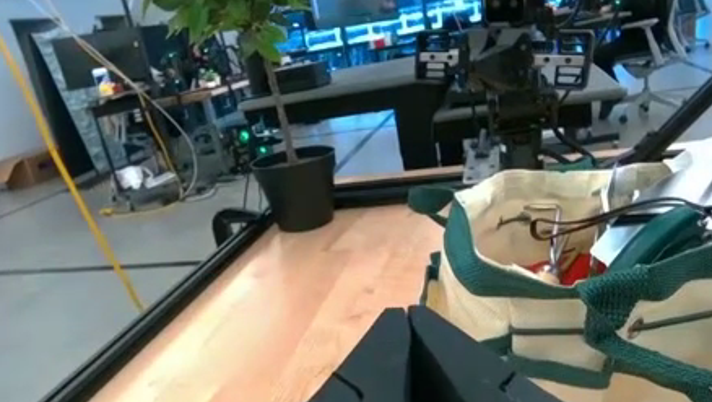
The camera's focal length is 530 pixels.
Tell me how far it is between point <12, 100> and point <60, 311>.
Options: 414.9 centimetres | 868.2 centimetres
414.9 centimetres
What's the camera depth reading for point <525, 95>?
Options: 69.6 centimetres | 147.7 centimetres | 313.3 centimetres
69.6 centimetres
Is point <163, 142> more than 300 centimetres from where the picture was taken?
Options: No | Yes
Yes
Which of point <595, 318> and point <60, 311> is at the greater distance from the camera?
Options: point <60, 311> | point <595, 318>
point <60, 311>
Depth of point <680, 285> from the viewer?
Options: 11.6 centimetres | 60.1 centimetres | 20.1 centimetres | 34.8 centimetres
20.1 centimetres
